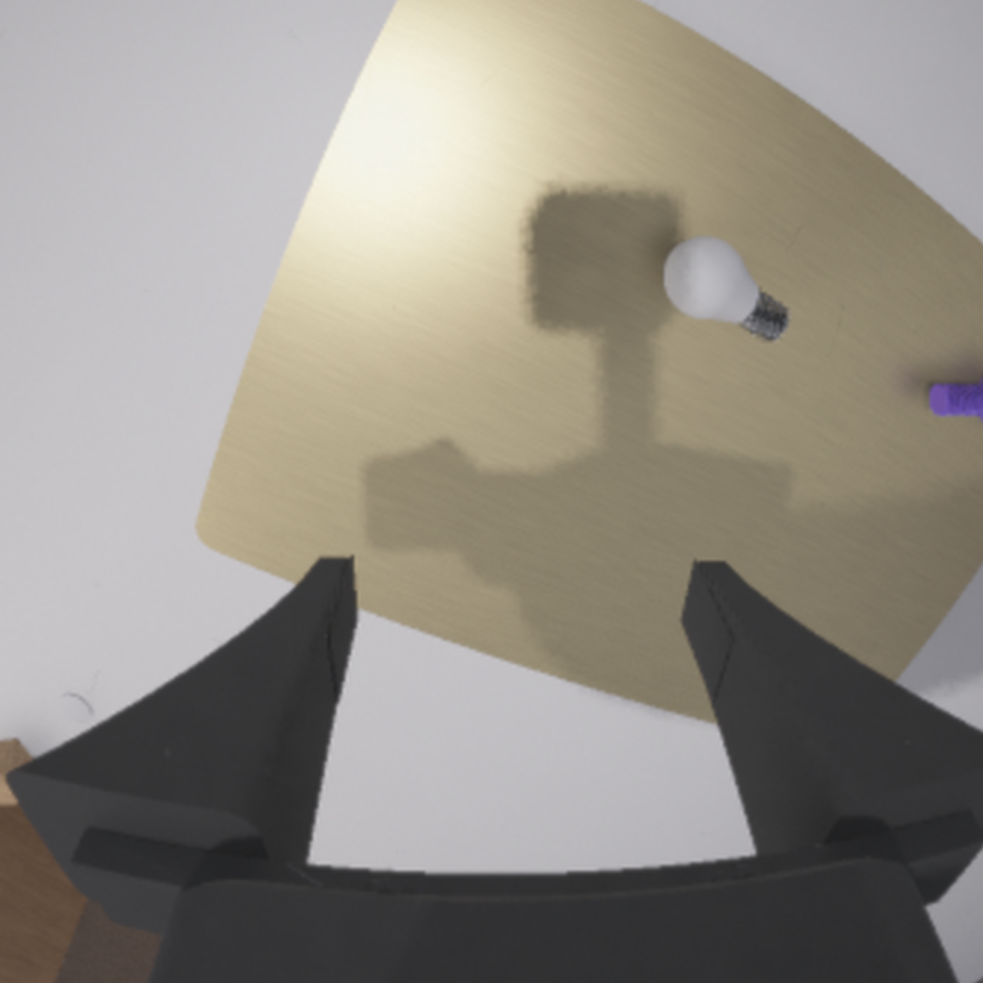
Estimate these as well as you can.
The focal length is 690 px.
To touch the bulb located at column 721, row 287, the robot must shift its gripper 6 cm right, 4 cm up and 9 cm forward.
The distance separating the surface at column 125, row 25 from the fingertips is 21 cm.
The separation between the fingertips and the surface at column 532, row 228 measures 13 cm.
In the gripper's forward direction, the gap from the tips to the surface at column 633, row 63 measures 12 cm.
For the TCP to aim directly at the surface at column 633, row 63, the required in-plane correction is 4 cm right and 10 cm up.
